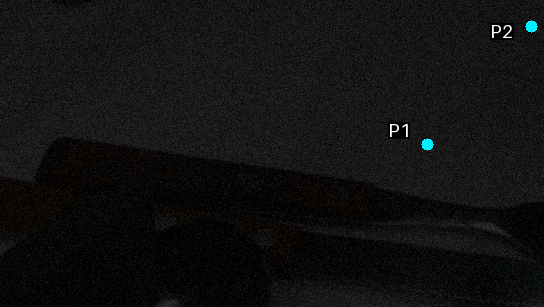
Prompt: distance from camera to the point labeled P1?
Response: I'd say 15.8 cm.

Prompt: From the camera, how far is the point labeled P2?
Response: Its depth is about 19.8 cm.

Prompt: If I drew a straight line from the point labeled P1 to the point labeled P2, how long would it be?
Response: That's roughly 9.2 cm.

